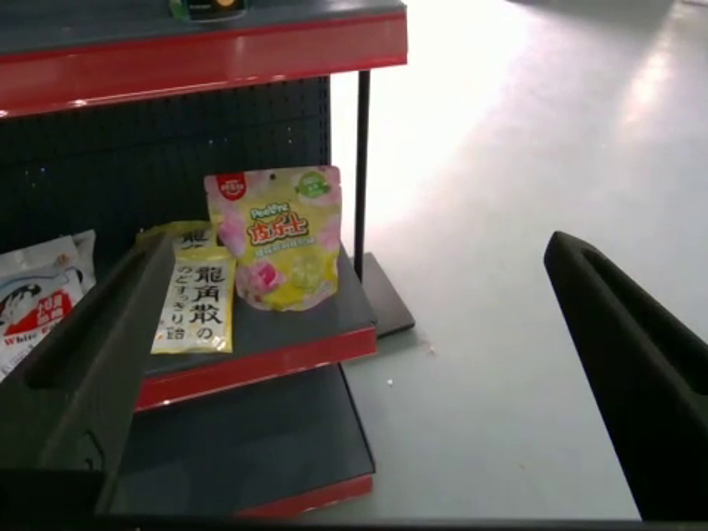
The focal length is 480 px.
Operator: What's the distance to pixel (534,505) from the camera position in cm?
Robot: 108.6
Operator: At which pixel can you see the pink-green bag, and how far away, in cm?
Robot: (278,235), 63.5 cm
